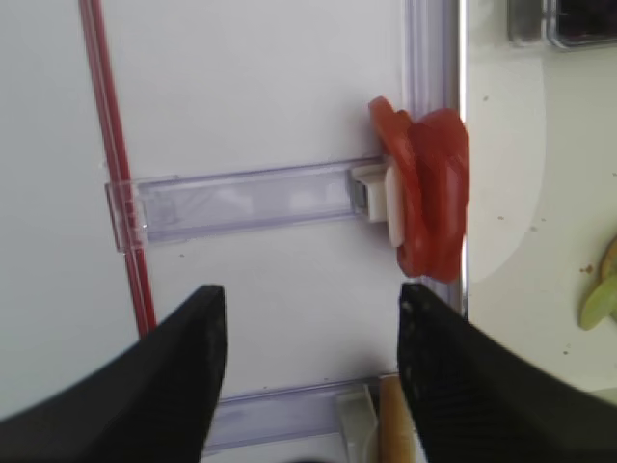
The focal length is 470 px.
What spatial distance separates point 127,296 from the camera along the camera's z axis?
27.7cm

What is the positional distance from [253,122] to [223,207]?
2.02 inches

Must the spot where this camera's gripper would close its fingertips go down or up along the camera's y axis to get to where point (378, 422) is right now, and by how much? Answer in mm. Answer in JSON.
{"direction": "down", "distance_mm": 87}

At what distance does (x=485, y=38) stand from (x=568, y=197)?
0.346 ft

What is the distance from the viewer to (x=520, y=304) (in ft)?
0.965

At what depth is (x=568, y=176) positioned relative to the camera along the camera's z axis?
27.7 cm

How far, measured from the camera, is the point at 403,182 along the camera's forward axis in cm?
21.4

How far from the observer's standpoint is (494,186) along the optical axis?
0.275 metres

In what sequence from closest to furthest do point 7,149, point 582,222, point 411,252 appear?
point 411,252, point 7,149, point 582,222

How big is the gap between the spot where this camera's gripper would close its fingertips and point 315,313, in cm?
17.1

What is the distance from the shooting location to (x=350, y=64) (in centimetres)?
25.5

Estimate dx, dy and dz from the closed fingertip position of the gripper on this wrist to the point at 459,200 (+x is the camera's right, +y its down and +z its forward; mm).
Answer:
(64, -32, 86)

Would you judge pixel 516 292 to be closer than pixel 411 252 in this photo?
No

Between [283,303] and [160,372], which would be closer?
[160,372]

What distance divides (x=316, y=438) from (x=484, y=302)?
139 mm

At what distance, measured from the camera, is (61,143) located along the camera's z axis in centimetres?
25.4

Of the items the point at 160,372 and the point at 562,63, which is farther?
the point at 562,63

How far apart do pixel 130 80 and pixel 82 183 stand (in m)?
0.063

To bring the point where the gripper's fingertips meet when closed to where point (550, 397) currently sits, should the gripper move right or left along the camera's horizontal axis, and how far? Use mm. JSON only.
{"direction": "right", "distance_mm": 33}

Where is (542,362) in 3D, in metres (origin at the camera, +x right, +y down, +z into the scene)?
(0.149, 0.098, 0.305)

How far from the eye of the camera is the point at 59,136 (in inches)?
9.98

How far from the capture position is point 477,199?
10.89 inches

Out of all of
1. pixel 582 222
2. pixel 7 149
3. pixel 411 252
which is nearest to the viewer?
pixel 411 252

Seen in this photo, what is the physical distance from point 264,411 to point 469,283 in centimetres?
15.2

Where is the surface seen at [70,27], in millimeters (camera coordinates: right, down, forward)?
(-121, -92, 241)

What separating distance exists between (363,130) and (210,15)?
0.100 m

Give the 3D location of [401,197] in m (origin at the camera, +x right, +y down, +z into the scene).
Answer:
(0.043, -0.005, 0.220)
